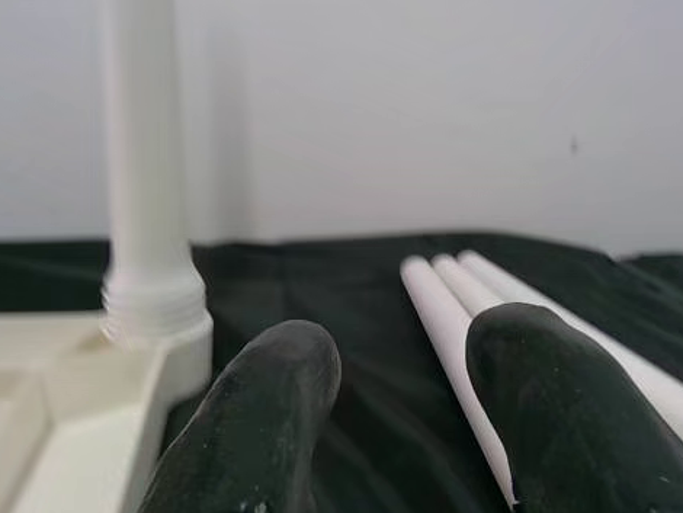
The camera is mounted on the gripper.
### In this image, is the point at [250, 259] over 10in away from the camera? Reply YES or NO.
YES.

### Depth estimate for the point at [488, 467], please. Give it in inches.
9.6in.

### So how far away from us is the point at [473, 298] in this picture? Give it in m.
0.385m.

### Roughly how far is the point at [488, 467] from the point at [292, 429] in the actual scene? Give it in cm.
20.3cm.

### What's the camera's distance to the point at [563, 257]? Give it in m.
0.551m.

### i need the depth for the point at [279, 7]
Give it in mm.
466mm.

